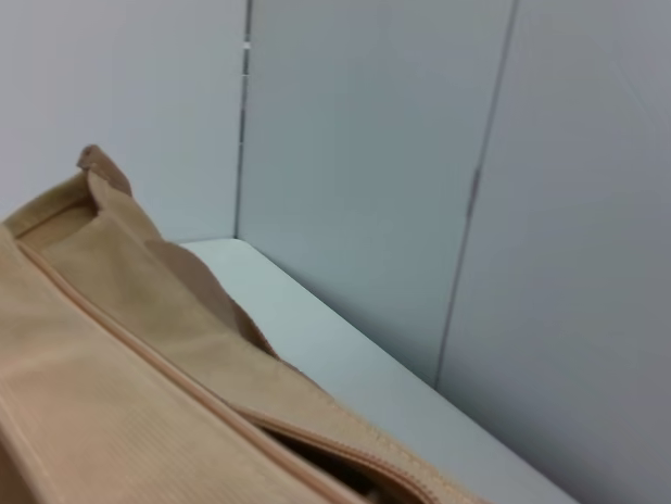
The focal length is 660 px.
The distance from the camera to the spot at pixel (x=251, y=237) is 95.8 centimeters.
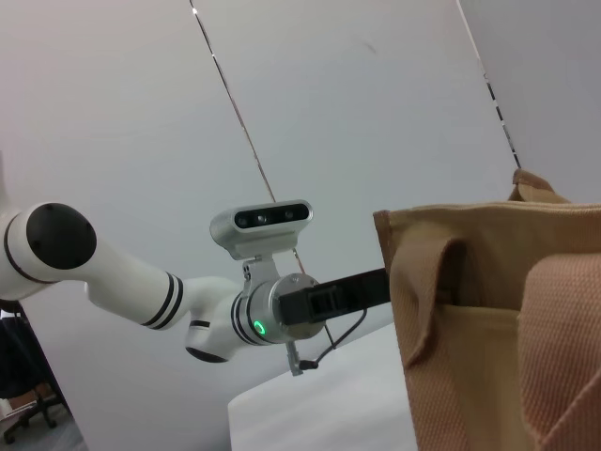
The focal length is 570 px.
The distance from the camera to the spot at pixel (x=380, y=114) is 95.5 centimeters.
